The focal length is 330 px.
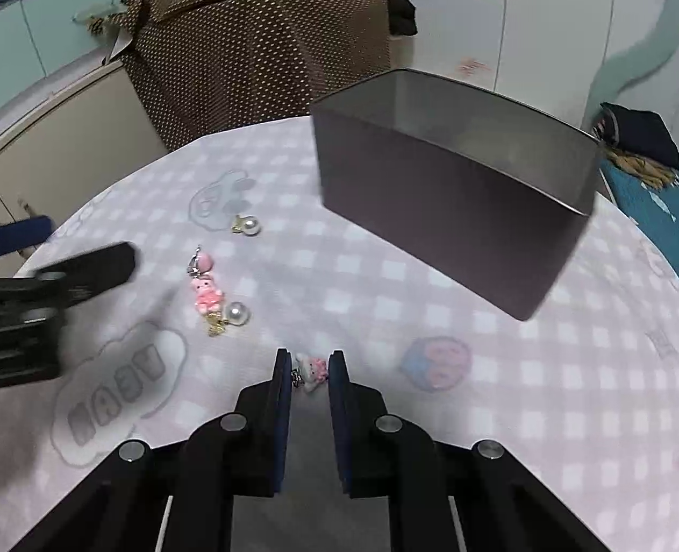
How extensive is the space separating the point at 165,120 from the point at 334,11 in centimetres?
50.2

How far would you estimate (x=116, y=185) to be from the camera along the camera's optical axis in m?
0.249

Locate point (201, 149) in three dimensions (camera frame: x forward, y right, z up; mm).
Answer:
(268, -123, 116)

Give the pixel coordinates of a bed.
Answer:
[674, 229]

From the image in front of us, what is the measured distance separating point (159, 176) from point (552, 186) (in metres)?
0.302

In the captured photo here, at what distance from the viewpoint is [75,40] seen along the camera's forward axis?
0.452m

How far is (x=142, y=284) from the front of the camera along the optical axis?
171 mm

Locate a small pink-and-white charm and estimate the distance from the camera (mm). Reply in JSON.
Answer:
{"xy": [313, 370], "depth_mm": 137}

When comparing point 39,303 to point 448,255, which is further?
point 448,255

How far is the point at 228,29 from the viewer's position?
46.2 centimetres

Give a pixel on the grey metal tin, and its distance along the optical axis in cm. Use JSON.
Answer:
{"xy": [449, 197], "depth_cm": 13.4}

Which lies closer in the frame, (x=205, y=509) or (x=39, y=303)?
(x=205, y=509)

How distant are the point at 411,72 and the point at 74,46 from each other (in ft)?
2.773

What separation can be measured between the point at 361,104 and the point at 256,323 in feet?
0.461

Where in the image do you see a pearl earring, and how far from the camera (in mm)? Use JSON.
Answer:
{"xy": [247, 225], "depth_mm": 193}

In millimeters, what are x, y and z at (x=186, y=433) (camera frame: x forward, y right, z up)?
(118, -63, -67)

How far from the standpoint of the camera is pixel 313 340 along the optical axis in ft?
0.480

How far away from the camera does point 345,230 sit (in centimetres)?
19.0

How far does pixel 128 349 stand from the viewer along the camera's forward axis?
14.4 centimetres

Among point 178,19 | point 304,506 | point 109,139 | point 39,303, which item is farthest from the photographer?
point 109,139

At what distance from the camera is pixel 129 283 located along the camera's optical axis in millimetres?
172
